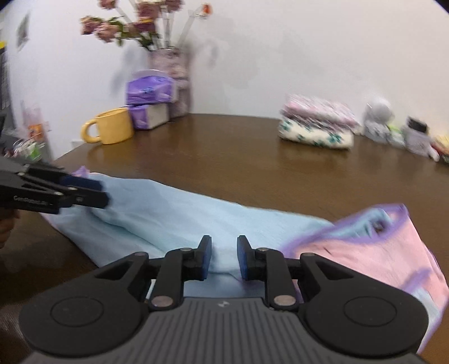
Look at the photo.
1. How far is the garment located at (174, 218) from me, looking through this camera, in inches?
8.7 inches or so.
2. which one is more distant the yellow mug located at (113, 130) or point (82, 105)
Point (82, 105) is further away.
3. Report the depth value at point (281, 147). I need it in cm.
That's 40.9 centimetres.
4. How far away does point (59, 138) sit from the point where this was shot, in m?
It's 1.138 metres away.
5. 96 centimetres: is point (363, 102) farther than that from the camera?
nope
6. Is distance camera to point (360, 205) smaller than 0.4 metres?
yep
